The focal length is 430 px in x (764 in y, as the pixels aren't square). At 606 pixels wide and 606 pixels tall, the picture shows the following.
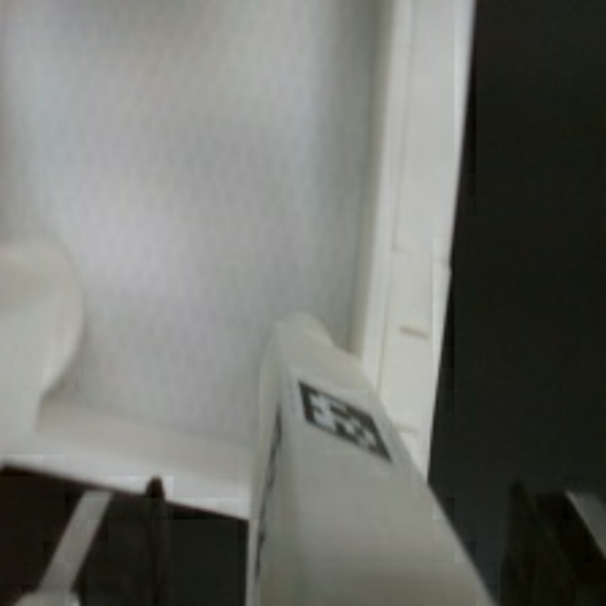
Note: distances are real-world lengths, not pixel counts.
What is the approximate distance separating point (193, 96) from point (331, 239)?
0.207 feet

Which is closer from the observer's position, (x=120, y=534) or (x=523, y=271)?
(x=120, y=534)

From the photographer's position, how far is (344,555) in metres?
0.07

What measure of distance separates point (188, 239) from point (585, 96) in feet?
0.57

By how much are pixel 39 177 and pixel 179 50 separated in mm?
60

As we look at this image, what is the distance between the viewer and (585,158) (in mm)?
187

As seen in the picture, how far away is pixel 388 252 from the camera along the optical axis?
0.500 ft

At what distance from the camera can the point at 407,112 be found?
0.15 meters

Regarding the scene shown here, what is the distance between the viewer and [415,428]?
15.8 cm

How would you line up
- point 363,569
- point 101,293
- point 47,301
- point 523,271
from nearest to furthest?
point 363,569, point 47,301, point 101,293, point 523,271

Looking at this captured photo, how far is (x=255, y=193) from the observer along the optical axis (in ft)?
0.56

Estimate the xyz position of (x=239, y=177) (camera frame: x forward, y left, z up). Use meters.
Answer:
(0.171, 0.027, 0.027)

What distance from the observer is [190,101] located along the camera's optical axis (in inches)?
6.56

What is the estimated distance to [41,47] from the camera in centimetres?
16.0

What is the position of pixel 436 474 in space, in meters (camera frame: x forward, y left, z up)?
(0.191, -0.058, -0.044)

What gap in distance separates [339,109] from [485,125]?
0.207 feet

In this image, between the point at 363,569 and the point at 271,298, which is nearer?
the point at 363,569

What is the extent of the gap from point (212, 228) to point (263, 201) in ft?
0.07

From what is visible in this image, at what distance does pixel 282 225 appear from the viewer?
174 mm

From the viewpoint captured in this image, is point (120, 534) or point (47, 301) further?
point (47, 301)

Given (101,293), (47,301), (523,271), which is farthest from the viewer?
(523,271)

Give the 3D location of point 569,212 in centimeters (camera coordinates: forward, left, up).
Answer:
(18.9, -11.5, 2.1)

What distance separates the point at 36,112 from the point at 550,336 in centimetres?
21.9
